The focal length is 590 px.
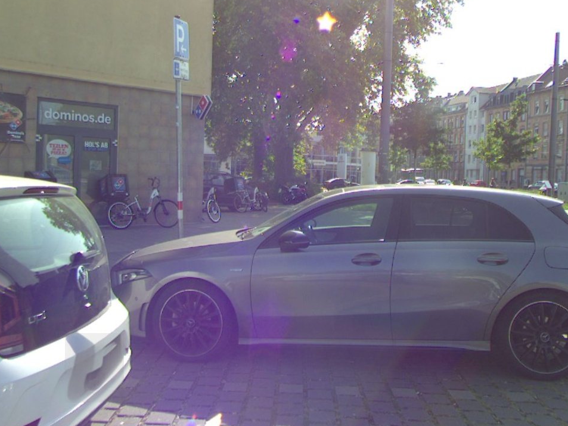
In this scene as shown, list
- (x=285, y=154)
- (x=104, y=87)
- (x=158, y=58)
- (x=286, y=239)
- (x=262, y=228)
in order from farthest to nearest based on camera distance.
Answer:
1. (x=285, y=154)
2. (x=158, y=58)
3. (x=104, y=87)
4. (x=262, y=228)
5. (x=286, y=239)

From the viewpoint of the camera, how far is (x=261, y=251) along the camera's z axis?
187 inches

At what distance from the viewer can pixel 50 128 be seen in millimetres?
12747

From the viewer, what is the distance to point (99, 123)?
13.5 m

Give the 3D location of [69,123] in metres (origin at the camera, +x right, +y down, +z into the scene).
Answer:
(-4.86, -1.94, 13.05)

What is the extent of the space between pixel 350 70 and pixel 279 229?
22399 mm

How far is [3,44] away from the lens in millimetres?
11772

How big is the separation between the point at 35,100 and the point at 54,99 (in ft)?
1.47

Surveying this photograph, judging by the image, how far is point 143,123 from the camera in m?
14.3

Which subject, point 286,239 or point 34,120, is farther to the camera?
point 34,120

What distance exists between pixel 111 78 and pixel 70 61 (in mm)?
1021

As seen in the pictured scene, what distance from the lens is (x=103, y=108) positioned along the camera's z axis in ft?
44.4

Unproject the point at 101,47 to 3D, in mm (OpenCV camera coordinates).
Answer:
(-4238, -3680, 13281)

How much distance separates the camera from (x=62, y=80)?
12795 millimetres

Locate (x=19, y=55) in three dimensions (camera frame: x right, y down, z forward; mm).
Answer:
(-5570, -3194, 12011)

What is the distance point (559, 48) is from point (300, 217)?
36.6 m

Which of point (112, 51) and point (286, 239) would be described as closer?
point (286, 239)

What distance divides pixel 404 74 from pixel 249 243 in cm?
3607

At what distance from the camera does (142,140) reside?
14.4 metres

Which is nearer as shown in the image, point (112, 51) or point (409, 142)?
point (112, 51)

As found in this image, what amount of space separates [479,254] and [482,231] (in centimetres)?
31

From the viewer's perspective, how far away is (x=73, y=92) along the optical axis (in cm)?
1301

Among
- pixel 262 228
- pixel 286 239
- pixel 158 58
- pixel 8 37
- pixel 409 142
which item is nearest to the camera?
pixel 286 239
